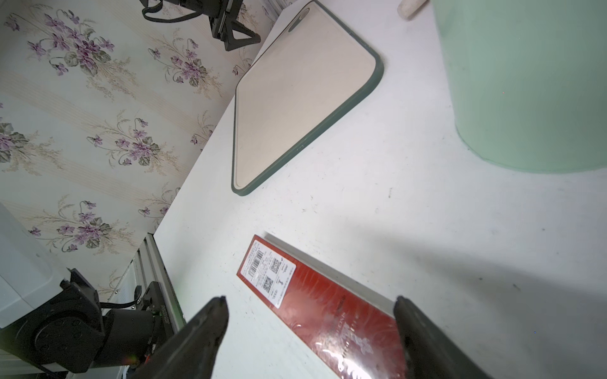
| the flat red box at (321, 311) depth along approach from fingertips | 43 mm. |
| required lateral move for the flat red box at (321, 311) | Right. |
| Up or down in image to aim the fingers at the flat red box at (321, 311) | Down. |
